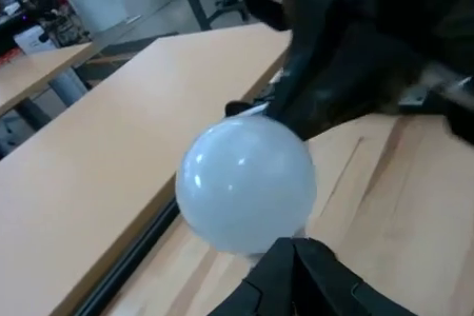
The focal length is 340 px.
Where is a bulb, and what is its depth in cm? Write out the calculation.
Location: (244, 175)
Endpoints: (198, 234), (296, 136)
Size in pixels = √((296 - 198)² + (234 - 136)²) = 139 px
Real size ≈ 5.3 cm
Distance from the camera = focal length · real size / size in pixels = 340 · 5.3 / 139 = 13.0 cm
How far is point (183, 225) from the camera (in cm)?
57.1
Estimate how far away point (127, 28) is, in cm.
490.0
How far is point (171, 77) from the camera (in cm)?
109.3
